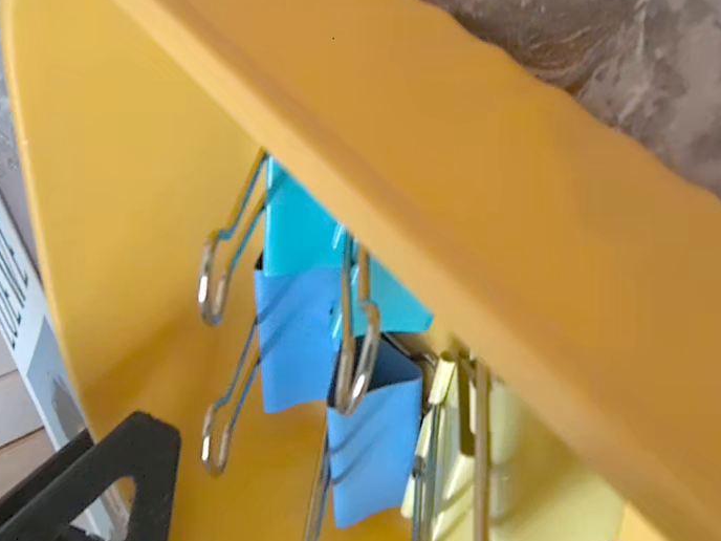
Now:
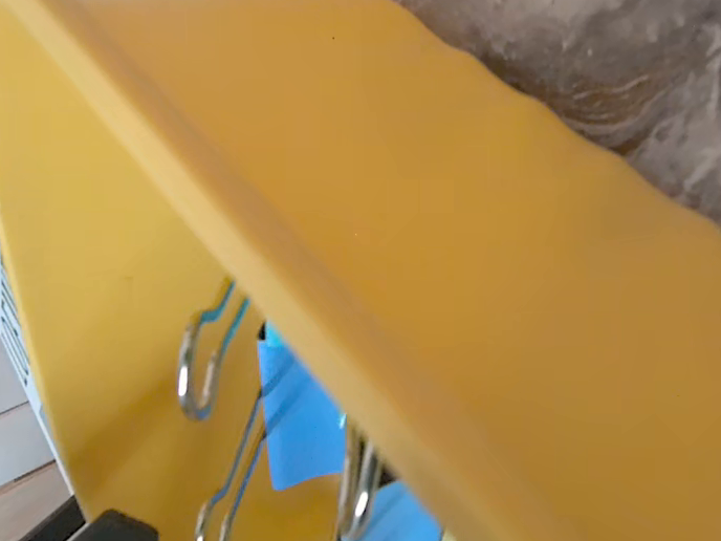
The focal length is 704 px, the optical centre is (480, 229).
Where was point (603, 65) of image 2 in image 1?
[553, 19]
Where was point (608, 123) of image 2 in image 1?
[558, 68]
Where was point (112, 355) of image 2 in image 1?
[120, 289]
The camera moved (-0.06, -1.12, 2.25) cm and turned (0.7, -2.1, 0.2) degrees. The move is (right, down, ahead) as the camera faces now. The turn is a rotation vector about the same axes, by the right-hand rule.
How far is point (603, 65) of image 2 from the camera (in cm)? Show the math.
In image 1: (553, 19)
Lens distortion: small, but non-square pixels can throw off triangulation
Depth by eye ≈ 10.7 cm
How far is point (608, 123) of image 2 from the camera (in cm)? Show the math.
In image 1: (558, 68)
Lens distortion: small, but non-square pixels can throw off triangulation
Depth by eye ≈ 11.0 cm
